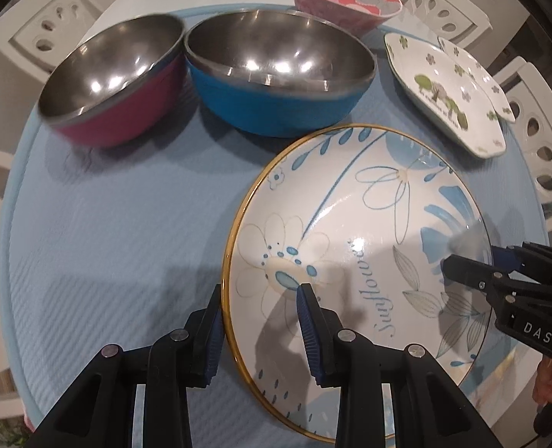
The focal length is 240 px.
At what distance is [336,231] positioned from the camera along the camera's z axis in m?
0.152

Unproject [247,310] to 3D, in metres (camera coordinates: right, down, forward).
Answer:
(-0.014, 0.044, 0.115)

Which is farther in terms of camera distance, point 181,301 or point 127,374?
point 181,301

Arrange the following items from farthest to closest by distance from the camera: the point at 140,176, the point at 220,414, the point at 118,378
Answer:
1. the point at 140,176
2. the point at 220,414
3. the point at 118,378

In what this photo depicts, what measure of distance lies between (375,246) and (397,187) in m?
0.055

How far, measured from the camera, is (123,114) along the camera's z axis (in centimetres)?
11.7

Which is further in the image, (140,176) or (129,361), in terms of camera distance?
(140,176)

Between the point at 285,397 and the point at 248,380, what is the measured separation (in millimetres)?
23

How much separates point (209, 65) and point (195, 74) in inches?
0.68

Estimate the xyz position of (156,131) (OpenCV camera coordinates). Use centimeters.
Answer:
(-9.7, -7.7, 16.6)

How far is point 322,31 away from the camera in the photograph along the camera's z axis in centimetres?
15.2

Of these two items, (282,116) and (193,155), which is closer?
(282,116)

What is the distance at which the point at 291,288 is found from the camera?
130 mm

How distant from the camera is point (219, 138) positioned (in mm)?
171

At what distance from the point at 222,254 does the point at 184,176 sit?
6.4 centimetres

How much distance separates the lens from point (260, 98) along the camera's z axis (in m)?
0.117

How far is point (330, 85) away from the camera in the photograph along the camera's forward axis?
0.369ft

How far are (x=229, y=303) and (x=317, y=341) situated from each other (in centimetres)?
4.9

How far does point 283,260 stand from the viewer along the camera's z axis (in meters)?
0.134

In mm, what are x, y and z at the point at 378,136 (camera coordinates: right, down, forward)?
(79, -67, 160)

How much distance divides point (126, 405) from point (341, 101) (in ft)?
0.576

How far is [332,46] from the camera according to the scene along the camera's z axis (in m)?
0.158

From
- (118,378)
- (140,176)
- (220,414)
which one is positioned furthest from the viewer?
(140,176)
